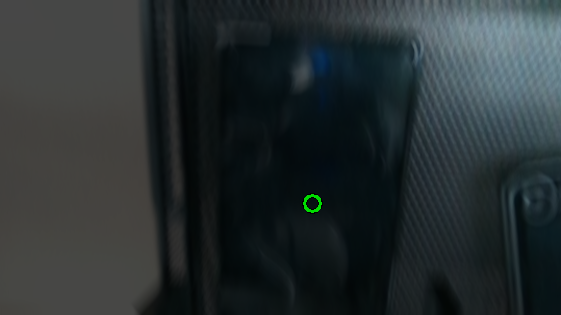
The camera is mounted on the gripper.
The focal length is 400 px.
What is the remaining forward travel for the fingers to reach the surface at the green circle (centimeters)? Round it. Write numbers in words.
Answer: four centimetres
